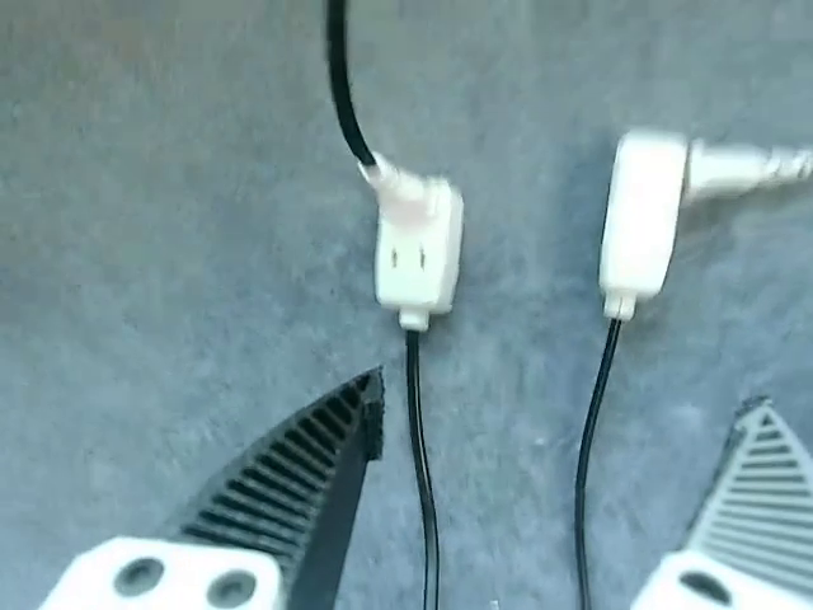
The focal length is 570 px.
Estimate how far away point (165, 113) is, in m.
0.296
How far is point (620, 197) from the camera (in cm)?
18.2
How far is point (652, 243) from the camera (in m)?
0.179
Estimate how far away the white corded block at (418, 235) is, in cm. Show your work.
True size ≈ 5.8 cm
Endpoints: (411, 173), (428, 323)
Size in pixels = sqrt((428 - 411)^2 + (323 - 173)^2) = 151 px
Distance = focal length * true size / size in pixels = 570 * 5.8 / 151 = 21.9 cm
